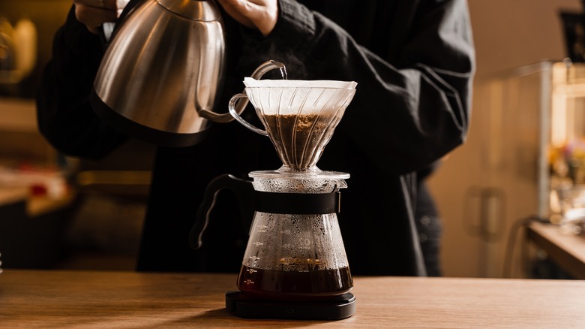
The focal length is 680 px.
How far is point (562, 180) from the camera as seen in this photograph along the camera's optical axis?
2439 mm

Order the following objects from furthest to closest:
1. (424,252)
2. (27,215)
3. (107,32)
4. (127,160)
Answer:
(127,160) > (27,215) > (424,252) > (107,32)

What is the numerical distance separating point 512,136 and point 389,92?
224 cm

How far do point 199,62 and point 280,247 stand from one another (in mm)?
267

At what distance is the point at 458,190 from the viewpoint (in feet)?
12.0

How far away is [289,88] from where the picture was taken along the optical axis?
2.54 feet

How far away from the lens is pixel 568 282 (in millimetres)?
1024

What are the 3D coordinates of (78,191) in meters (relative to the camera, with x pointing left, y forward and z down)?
(1.19, 3.78, 0.15)

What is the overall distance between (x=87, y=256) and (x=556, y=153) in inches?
91.2

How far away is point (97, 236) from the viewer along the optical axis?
11.4ft

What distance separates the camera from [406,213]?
1196 mm

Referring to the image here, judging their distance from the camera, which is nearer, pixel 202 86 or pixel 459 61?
pixel 202 86

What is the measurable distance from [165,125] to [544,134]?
1993 mm

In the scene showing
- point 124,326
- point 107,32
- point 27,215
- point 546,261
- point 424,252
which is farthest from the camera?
point 27,215

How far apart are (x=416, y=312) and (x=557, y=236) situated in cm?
124

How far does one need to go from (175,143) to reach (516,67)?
3.04 meters

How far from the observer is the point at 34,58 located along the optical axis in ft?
12.8

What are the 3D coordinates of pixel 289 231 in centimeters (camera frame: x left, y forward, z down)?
(0, 81, 8)

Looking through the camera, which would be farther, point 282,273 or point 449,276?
point 449,276

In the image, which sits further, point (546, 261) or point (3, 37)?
point (3, 37)

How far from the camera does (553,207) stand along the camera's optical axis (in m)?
2.38

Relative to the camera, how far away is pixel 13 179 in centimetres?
324

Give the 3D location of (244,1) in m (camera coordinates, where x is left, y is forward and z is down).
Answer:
(0.06, 0.86, -0.21)
